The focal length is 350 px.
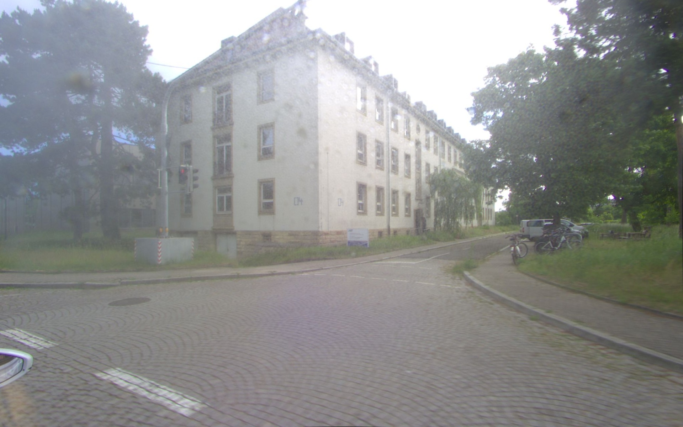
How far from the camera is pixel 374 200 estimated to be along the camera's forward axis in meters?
26.5

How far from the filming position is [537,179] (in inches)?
912

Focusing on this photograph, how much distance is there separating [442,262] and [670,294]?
26.1ft

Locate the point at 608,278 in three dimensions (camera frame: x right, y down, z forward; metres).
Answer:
(5.94, 1.26, 7.80)

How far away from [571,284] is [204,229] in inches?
935

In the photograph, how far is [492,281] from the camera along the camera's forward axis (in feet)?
30.0

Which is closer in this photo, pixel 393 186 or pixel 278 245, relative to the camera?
pixel 278 245

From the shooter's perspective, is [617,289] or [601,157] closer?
[617,289]

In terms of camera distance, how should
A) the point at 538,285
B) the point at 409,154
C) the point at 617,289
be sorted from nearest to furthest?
the point at 617,289 → the point at 538,285 → the point at 409,154

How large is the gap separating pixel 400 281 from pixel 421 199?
87.2 ft

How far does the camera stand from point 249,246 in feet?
77.0

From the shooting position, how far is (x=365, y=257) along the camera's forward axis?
16.8 metres

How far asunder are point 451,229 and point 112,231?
97.0 ft

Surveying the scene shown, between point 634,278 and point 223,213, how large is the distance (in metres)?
22.7

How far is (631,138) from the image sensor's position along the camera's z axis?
34.1 feet

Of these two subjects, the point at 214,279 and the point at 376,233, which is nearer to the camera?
the point at 214,279

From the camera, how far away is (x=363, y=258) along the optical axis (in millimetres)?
16311

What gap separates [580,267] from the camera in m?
9.70

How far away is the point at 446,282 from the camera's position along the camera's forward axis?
9.54m

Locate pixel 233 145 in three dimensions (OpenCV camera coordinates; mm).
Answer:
(-7585, -4966, 24332)

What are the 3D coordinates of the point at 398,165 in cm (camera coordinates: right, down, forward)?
(490, -457, 3048)

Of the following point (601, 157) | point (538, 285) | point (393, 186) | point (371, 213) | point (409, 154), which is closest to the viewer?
point (538, 285)

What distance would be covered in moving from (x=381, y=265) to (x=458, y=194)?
927 inches
